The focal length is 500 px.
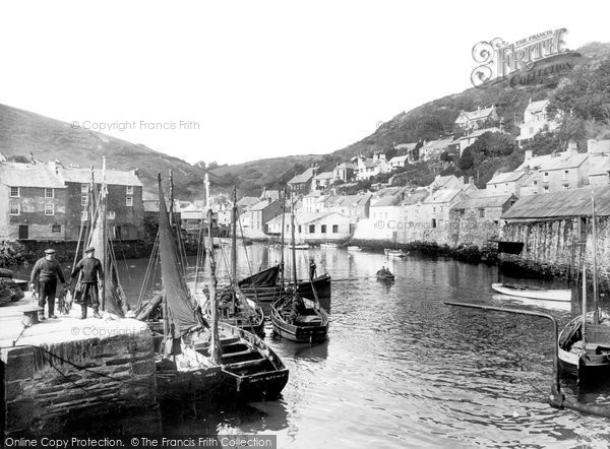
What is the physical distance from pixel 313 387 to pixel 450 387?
488 cm

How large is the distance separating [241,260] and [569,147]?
48089 mm

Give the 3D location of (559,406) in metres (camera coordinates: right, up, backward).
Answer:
(7.94, -5.69, -15.47)

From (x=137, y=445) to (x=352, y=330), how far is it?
17057 mm

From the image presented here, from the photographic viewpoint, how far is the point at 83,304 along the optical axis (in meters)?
13.2

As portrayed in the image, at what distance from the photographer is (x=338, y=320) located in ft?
96.9

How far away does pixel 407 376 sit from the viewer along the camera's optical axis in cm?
1886

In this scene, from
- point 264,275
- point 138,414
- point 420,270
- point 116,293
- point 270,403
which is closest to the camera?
point 138,414

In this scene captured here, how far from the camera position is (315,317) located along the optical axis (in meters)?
25.2

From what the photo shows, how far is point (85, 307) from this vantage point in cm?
1314

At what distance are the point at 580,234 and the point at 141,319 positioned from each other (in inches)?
1547

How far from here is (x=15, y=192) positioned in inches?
2206

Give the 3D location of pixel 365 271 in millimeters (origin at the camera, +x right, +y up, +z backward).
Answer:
(6834, -5341, -56062)

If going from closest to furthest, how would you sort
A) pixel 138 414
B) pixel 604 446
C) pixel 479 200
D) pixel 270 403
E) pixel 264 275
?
1. pixel 138 414
2. pixel 604 446
3. pixel 270 403
4. pixel 264 275
5. pixel 479 200

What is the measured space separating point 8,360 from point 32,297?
775 cm

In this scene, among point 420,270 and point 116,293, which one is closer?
point 116,293

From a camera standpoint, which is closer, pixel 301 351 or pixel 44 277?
pixel 44 277

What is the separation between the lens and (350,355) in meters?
21.8

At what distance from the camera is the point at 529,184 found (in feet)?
221

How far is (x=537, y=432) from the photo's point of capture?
549 inches

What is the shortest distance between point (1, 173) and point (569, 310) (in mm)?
57745

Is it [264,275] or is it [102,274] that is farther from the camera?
[264,275]

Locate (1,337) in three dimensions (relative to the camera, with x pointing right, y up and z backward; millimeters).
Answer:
(-6230, -2327, -10188)
